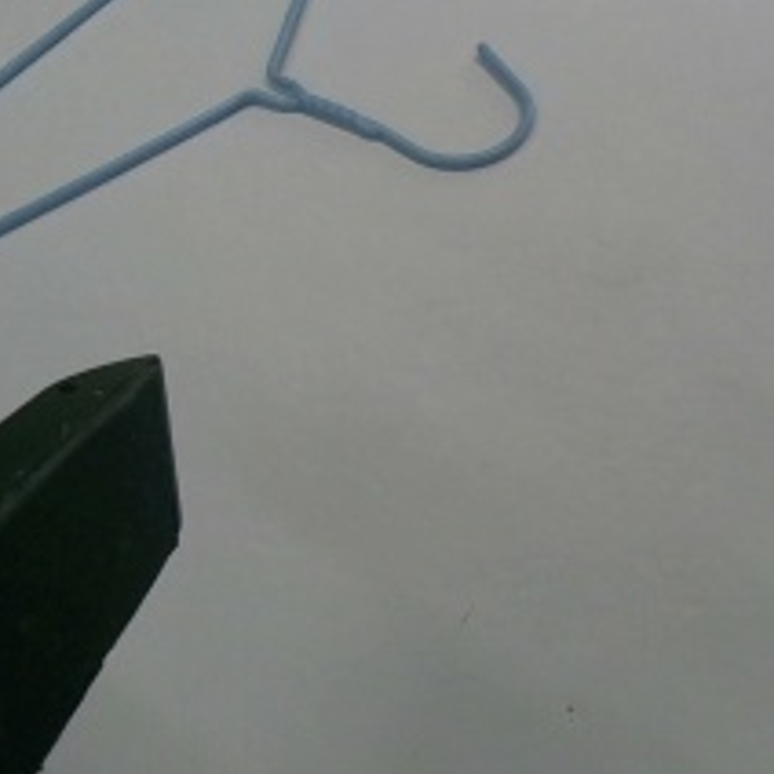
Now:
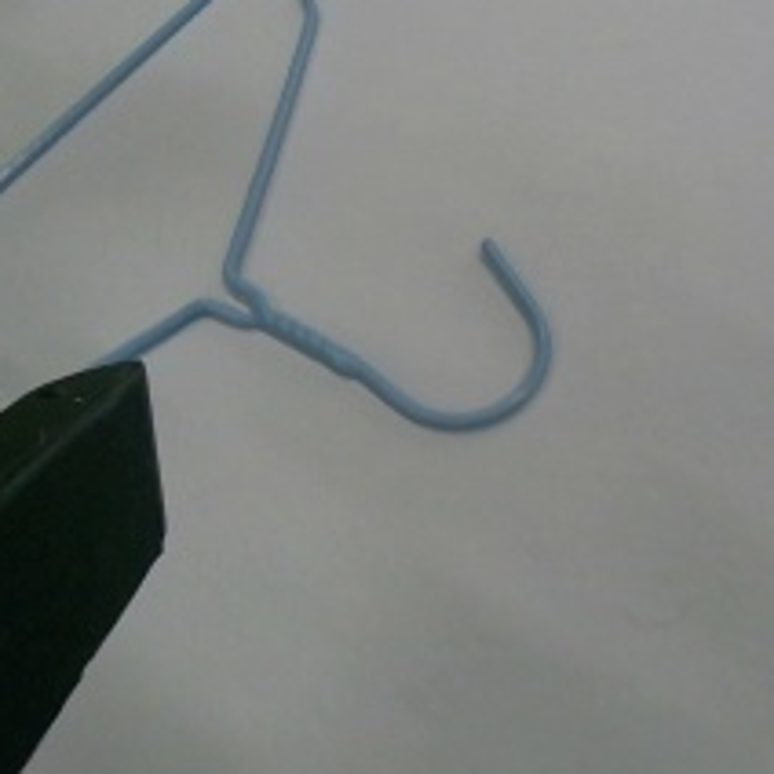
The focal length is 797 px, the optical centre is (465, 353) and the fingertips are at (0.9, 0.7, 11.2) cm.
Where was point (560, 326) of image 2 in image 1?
[543, 102]
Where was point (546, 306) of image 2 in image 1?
[533, 89]
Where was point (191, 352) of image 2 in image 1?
[240, 132]
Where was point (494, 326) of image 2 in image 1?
[490, 102]
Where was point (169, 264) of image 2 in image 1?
[221, 70]
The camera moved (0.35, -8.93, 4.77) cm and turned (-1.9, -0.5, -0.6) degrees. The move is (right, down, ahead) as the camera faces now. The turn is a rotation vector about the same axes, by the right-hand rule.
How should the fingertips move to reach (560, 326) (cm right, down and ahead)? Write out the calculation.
Match in image 1: (543, 102)
Lens distortion: small
With the camera's turn undone = (543, 102) rotated by (1.9, 0.5, 0.6) degrees = (554, 73)
Shift in y = 73 − 326 = -253 px
Pixels from centre = 73 − 353 = -280 px
Depth = (focal length × move down − pixels from centre × move ahead) / shift = (797 × (-8.93) − (-280) × 4.77) / (-253) = (-7117.21 − (-1335.6)) / (-253) = -5781.61 / (-253) = 22.9 cm
Right of the camera = (x − centre x) × depth / focal length = (560 − 465) × 22.9 / 797 = 2.7 cm
Down from the camera = (y − centre y) × depth / focal length = (326 − 353) × 22.9 / 797 = -0.8 cm
From the fingertips = (right, down, depth) − fingertips = (2.7, -0.8, 22.9) − (0.9, 0.7, 11.2) = (1.8, -1.5, 11.7) cm
Would closing now pinch that exact spot? no
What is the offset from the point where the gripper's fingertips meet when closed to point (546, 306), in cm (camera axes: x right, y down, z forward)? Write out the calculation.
Match in image 1: (533, 89)
Lens distortion: small
With the camera's turn undone = (533, 89) rotated by (1.9, 0.5, 0.6) degrees = (544, 60)
Shift in y = 60 − 306 = -246 px
Pixels from centre = 60 − 353 = -293 px
Depth = (focal length × move down − pixels from centre × move ahead) / shift = (797 × (-8.93) − (-293) × 4.77) / (-246) = (-7117.21 − (-1397.61)) / (-246) = -5719.6 / (-246) = 23.3 cm
Right of the camera = (x − centre x) × depth / focal length = (546 − 465) × 23.3 / 797 = 2.4 cm
Down from the camera = (y − centre y) × depth / focal length = (306 − 353) × 23.3 / 797 = -1.4 cm
From the fingertips = (right, down, depth) − fingertips = (2.4, -1.4, 23.3) − (0.9, 0.7, 11.2) = (1.5, -2.1, 12.1) cm
Would closing now pinch that exact spot? no
